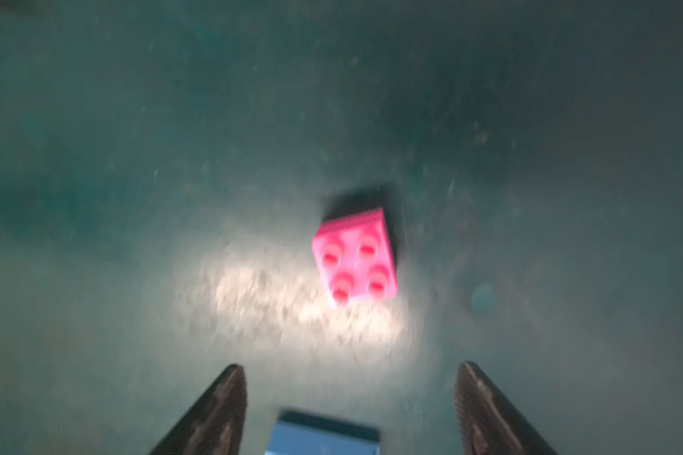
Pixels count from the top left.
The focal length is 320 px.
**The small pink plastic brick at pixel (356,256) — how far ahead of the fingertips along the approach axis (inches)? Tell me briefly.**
1.9 inches.

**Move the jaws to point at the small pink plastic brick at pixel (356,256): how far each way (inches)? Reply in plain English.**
0.3 inches to the right and 0.4 inches up in the gripper's own frame.

